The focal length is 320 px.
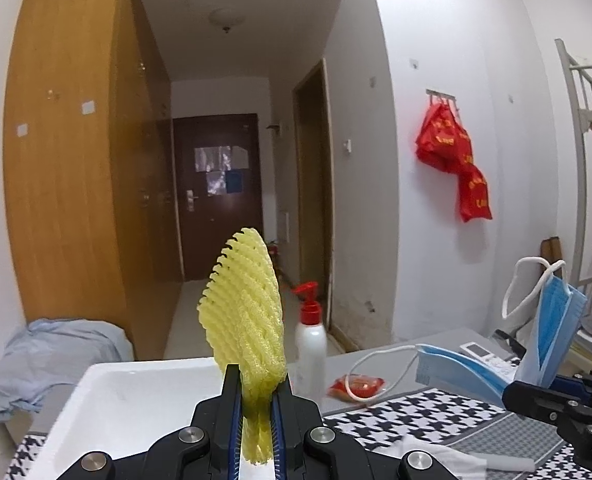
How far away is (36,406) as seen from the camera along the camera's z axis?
703 millimetres

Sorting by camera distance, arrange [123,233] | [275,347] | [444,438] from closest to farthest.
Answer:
[275,347] < [444,438] < [123,233]

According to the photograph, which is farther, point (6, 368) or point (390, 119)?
point (390, 119)

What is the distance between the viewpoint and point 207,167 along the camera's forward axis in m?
3.65

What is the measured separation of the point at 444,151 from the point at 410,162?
175 millimetres

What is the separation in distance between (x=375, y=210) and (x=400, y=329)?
629mm

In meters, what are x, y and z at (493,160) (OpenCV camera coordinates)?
(1.155, -0.502, 1.553)

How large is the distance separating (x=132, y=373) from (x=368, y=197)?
1593 millimetres

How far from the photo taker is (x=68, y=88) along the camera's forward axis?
3.411 ft

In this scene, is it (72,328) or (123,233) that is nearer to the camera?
(72,328)

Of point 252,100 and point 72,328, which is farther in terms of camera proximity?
point 252,100

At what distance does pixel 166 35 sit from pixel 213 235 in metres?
2.40

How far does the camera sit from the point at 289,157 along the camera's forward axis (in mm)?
3124

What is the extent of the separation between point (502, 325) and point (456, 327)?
1.599ft

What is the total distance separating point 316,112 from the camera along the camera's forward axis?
2728mm

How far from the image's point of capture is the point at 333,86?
1.97 metres

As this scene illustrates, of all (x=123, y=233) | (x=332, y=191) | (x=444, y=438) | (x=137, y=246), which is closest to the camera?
(x=444, y=438)

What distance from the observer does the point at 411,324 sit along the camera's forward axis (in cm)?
153.5

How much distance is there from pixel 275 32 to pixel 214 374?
2.96 m

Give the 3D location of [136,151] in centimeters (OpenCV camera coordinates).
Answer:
(-91.9, -56.0, 166.6)

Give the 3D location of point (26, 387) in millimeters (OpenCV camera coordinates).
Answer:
(-942, 485, 720)

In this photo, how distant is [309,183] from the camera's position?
9.381 feet

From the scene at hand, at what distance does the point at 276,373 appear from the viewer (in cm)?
10.0
